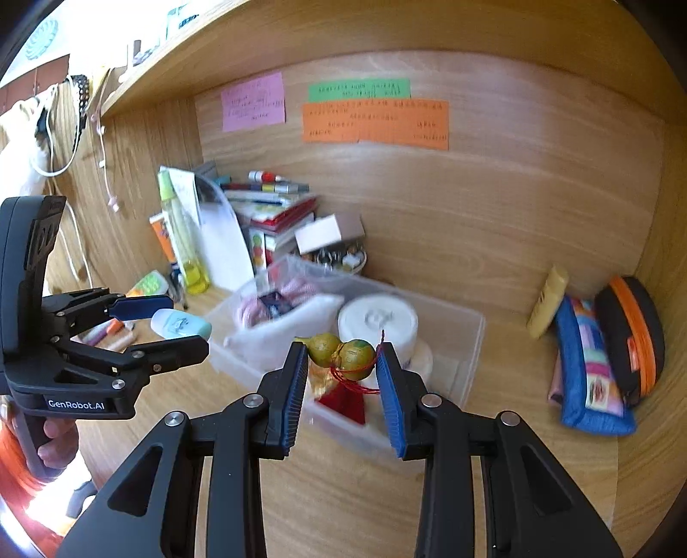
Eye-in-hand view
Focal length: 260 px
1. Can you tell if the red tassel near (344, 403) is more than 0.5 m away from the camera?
no
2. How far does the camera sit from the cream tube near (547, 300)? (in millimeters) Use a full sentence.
The cream tube near (547, 300) sits 257 mm from the camera.
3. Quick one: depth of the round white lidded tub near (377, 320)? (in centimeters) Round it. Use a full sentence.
Along the camera's viewing axis, the round white lidded tub near (377, 320) is 21 cm out.
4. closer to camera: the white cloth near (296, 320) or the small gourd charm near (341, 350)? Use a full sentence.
Of the small gourd charm near (341, 350) and the white cloth near (296, 320), the one nearer the lens is the small gourd charm.
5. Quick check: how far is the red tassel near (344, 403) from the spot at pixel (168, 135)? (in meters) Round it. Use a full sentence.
A straight line from the red tassel near (344, 403) to the spot at pixel (168, 135) would be 0.53 m long.
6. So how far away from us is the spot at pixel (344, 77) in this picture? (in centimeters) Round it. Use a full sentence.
The depth of the spot at pixel (344, 77) is 27 cm.
